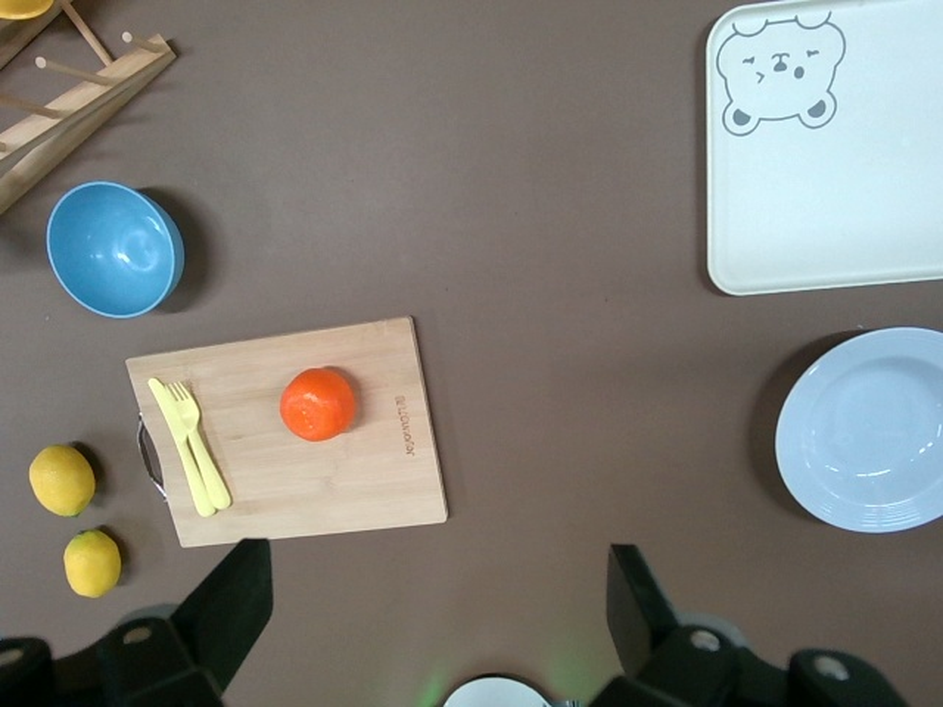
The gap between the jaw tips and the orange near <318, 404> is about seventeen inches.
